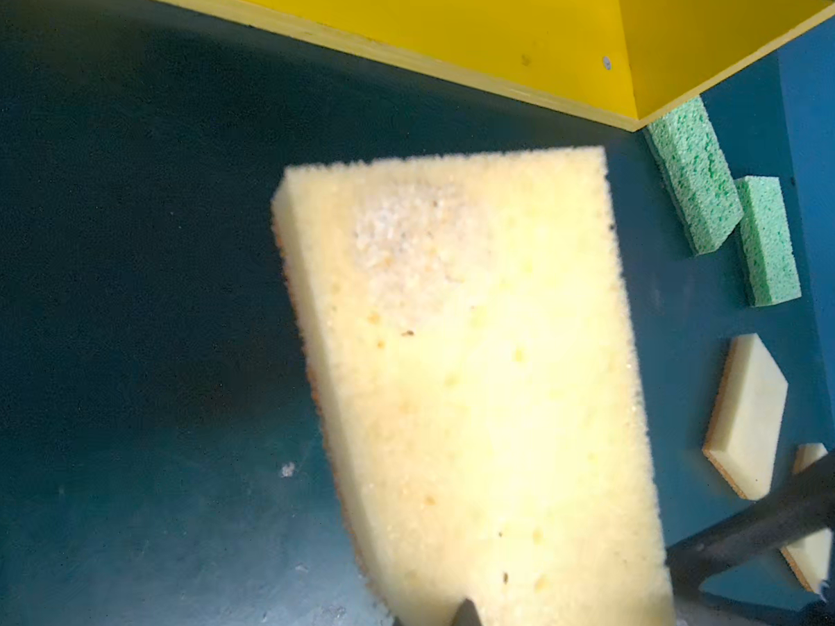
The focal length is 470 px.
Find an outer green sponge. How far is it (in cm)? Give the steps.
Position in the image: (765, 232)
Endpoints: (755, 177), (777, 302)
Span in pixels = sqrt((777 - 755)**2 + (302 - 177)**2) = 127 px
True span ~ 11.1 cm
Depth = focal length * true span / span in pixels = 470 * 11.1 / 127 = 41.1 cm
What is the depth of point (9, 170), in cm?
15.6
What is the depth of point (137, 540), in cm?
16.7
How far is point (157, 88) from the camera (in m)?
0.18
